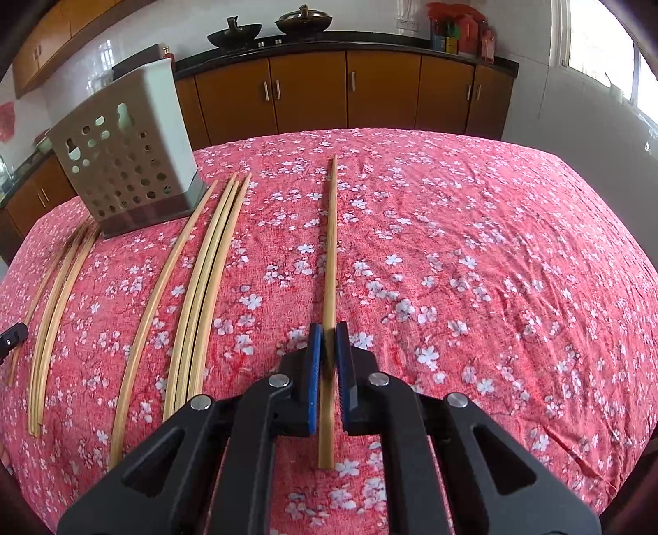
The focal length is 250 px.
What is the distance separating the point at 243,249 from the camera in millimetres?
175

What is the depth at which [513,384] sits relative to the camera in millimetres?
102

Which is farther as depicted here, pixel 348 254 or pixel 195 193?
pixel 195 193

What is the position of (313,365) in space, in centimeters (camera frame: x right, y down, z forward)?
(-0.5, 3.3, 8.0)

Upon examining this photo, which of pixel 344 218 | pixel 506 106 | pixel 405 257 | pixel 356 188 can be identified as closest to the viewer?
pixel 405 257

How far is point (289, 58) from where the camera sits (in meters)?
0.90

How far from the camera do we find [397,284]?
0.15m

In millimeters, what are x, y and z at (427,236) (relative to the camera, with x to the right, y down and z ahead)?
(74, -23, 178)

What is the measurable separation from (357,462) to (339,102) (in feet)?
4.64

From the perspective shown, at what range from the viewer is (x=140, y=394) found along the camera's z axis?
104mm

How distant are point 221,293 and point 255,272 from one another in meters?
0.03

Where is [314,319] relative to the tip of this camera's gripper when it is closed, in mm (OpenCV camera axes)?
(-9, -8, 8)

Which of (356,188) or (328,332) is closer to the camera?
(328,332)

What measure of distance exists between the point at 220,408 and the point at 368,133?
34.9 cm

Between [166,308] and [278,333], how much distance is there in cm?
8.2

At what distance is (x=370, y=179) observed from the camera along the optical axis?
23.1cm

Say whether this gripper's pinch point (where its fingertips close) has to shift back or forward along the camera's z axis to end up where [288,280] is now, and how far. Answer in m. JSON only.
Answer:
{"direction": "forward", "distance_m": 0.026}

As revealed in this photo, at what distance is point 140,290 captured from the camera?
0.15 meters

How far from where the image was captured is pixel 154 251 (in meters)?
0.18

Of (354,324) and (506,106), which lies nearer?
(354,324)

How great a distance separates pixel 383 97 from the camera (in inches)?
44.56

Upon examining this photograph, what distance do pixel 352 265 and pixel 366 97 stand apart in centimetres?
133.4

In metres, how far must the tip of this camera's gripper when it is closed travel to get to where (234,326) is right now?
0.06

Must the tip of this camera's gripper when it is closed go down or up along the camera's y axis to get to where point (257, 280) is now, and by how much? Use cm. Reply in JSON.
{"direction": "up", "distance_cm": 2.8}

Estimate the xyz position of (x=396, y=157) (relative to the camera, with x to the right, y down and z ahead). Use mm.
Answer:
(77, -124, 263)

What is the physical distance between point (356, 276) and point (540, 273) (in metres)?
0.15

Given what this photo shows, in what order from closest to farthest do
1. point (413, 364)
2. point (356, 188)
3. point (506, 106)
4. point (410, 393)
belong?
point (410, 393) < point (413, 364) < point (356, 188) < point (506, 106)
